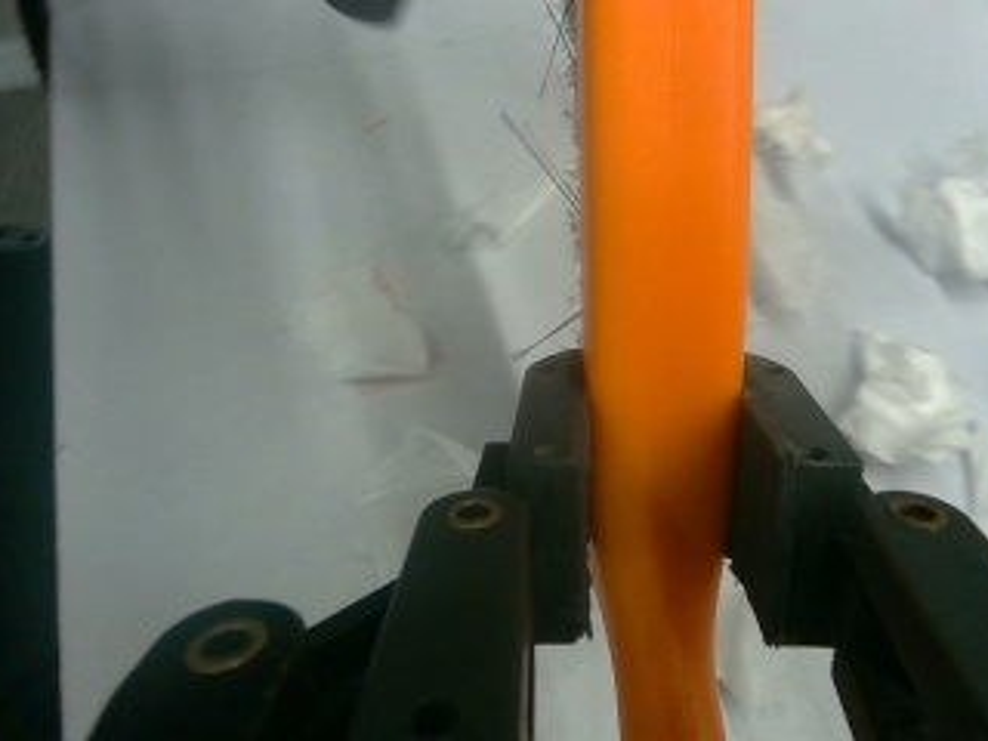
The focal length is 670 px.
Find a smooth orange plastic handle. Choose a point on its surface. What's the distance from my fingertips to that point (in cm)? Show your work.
Where the fingertips would meet: at (647, 409), depth ~ 11.2 cm
Smooth orange plastic handle: at (665, 47), depth ~ 8.1 cm
Ahead = object depth - fingertip depth = 8.1 - 11.2 = -3.1 cm
Right of the fingertips ~ 0.0 cm
Down from the fingertips ~ -4.6 cm
Straight-line distance = sqrt(ahead**2 + right**2 + down**2) = sqrt((-3.1)**2 + 0.0**2 + (-4.6)**2) = 5.5 cm
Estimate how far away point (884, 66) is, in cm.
32.4
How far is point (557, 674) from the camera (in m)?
0.194
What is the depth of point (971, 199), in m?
0.277
